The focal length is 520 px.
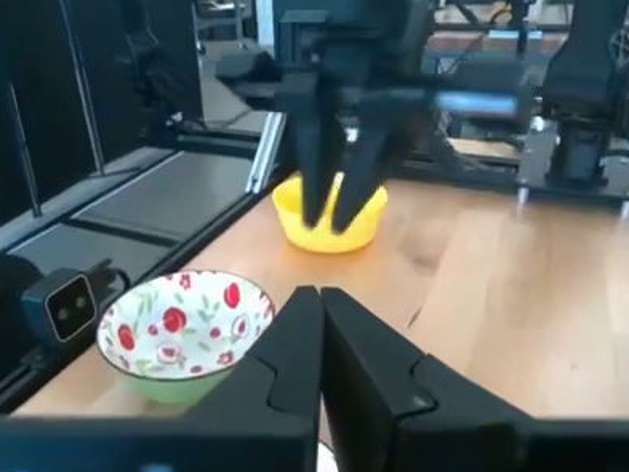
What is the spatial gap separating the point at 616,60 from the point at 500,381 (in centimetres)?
38.5

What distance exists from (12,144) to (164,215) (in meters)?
0.818

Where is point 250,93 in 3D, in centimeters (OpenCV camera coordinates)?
(-4.1, -9.0, 32.7)

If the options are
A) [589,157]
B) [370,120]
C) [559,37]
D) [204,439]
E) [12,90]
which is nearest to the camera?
[204,439]

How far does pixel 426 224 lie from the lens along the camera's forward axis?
62.6 cm

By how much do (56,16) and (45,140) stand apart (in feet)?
2.036

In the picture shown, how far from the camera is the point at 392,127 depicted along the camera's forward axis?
0.297 meters

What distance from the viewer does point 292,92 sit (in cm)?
31.3

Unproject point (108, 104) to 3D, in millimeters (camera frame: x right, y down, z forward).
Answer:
(-1204, -763, 2922)

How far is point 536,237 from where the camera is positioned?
592mm

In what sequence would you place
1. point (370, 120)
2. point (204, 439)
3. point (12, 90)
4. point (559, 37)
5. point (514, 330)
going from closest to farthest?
point (204, 439) → point (370, 120) → point (514, 330) → point (559, 37) → point (12, 90)

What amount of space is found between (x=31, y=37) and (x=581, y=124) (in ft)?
8.436

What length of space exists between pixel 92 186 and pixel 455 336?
9.196ft

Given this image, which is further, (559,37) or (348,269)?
(559,37)

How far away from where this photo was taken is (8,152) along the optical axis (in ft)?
7.864

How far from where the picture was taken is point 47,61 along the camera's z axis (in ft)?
8.190

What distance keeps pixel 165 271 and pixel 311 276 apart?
0.495ft

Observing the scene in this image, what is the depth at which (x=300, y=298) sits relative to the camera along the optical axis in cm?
9.8

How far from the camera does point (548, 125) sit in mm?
643

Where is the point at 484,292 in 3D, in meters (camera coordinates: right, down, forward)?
(0.157, 0.052, 0.500)

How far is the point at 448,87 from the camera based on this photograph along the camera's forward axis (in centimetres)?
28.2

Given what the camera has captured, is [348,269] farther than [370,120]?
Yes

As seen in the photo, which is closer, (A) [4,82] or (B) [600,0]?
(B) [600,0]
